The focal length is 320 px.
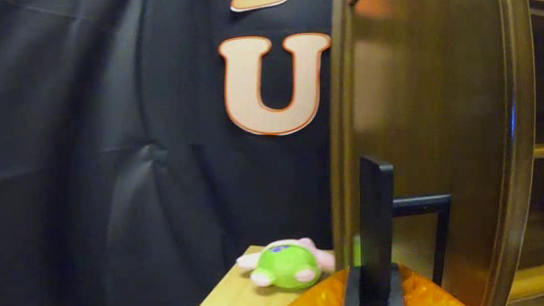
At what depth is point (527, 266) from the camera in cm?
42.3

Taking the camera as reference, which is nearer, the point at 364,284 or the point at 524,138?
the point at 524,138

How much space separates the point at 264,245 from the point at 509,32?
3.202ft

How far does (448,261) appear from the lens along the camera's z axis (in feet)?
0.42

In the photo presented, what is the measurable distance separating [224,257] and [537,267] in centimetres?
90.5

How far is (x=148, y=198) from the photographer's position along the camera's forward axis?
2.905 feet

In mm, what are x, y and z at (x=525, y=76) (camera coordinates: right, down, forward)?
(90, -31, 82)

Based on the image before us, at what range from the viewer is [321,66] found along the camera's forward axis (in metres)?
0.80

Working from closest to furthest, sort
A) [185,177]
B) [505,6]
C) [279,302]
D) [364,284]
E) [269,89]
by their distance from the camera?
[505,6] < [364,284] < [279,302] < [269,89] < [185,177]

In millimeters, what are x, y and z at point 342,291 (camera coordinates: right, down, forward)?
(24, 64, 113)

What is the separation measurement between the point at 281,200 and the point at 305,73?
0.42 metres

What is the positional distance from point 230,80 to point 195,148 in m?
0.26

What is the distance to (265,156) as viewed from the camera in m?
0.90

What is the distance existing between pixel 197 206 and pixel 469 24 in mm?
967

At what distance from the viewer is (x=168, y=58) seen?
0.91 meters

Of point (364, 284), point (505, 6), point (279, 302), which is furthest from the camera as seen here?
point (279, 302)

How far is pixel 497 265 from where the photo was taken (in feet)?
0.31

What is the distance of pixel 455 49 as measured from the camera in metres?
0.12

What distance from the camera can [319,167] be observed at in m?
0.85

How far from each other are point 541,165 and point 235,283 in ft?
2.81

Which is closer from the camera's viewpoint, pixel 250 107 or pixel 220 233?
pixel 250 107

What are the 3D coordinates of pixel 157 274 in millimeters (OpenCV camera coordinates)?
(-386, 421, 871)

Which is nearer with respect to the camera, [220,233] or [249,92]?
[249,92]
